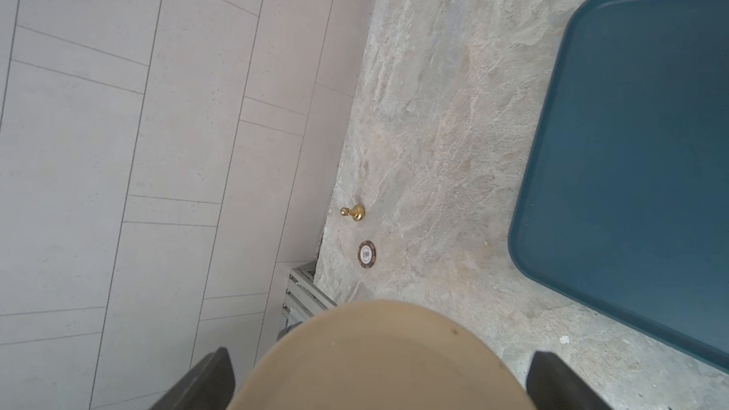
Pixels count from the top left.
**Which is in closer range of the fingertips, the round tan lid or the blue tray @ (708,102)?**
The round tan lid is the closer one.

